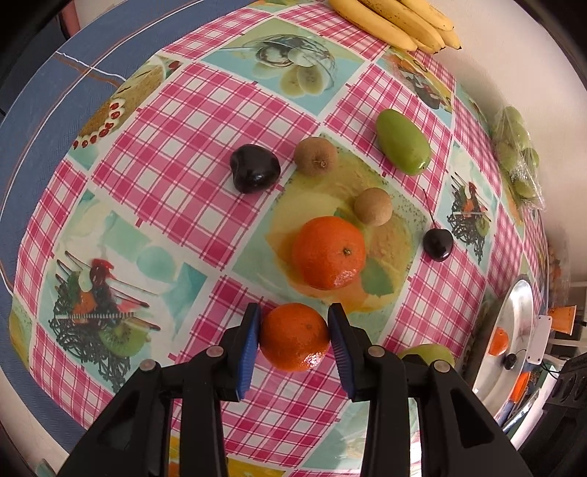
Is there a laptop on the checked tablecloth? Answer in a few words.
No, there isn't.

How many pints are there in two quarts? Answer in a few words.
Four pints

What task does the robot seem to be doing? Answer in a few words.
Picking up fruit

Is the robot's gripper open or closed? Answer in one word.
Open

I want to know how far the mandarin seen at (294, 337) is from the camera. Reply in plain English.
The mandarin seen at (294, 337) appears at a camera distance of 0.10 m.

